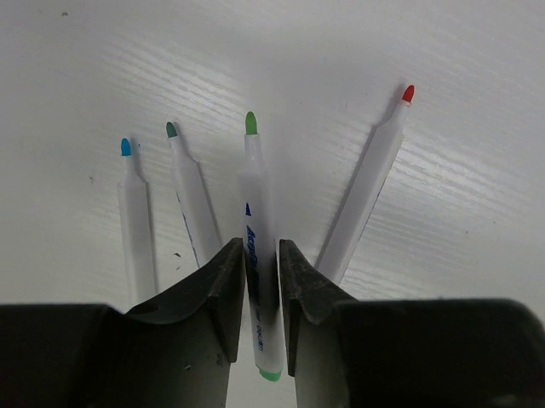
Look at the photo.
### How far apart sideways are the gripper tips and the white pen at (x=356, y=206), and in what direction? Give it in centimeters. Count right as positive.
4.4

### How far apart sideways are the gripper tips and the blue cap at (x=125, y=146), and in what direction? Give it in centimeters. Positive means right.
-6.0

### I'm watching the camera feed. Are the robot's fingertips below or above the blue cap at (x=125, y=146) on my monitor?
below

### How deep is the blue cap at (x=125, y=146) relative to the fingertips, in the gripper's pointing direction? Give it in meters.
0.032

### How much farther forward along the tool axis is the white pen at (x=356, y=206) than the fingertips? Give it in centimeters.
1.8

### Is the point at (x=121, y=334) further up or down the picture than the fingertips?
down

